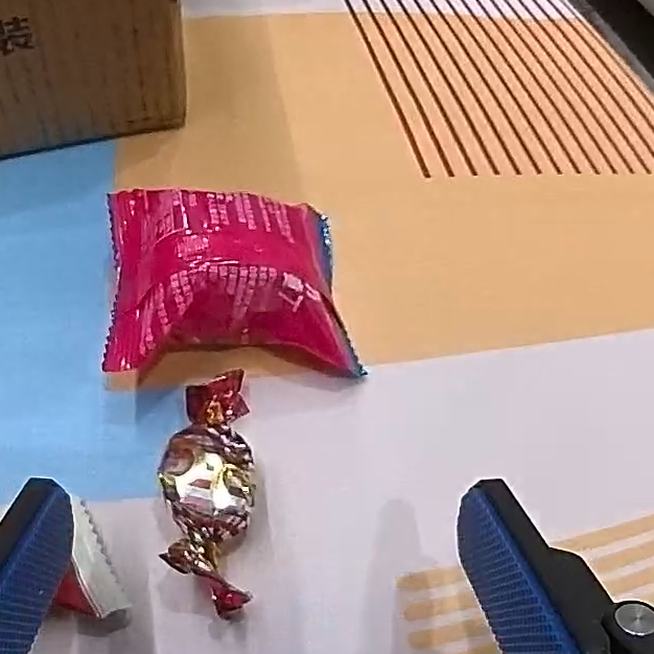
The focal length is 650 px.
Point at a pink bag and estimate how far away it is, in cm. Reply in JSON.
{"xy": [225, 279], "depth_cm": 15.3}
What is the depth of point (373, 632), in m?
0.136
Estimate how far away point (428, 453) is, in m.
0.162
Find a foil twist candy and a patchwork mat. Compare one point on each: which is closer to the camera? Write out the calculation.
Foil twist candy: at (205, 488), depth ≈ 13.9 cm
Patchwork mat: at (465, 322), depth ≈ 18.6 cm
Depths: 13.9 < 18.6
Closer: foil twist candy
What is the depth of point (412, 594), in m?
0.141
